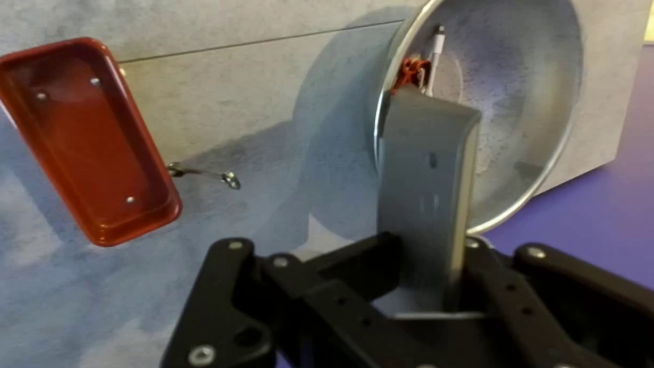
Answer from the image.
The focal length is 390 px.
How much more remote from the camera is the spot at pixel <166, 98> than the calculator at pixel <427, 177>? Approximately 117 millimeters
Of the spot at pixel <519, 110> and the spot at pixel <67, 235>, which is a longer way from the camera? The spot at pixel <519, 110>
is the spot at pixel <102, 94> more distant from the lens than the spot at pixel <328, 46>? Nope
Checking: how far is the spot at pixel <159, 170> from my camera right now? Approximately 214 millimeters
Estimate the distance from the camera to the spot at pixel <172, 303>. Approximately 285 millimeters
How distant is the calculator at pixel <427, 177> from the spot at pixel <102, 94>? Approximately 170 millimeters
